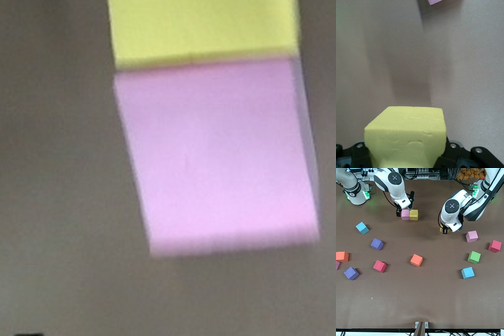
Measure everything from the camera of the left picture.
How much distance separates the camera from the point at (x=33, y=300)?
0.343 m, roughly.

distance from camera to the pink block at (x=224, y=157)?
Maybe 0.218 m.

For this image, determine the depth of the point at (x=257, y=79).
Depth: 0.208 m.

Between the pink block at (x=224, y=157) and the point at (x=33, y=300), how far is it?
Around 0.166 m.

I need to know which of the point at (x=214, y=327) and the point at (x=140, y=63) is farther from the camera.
Farther: the point at (x=214, y=327)

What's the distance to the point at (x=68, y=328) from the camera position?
Estimated at 0.341 m.

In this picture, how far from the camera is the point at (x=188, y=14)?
Its depth is about 0.210 m.

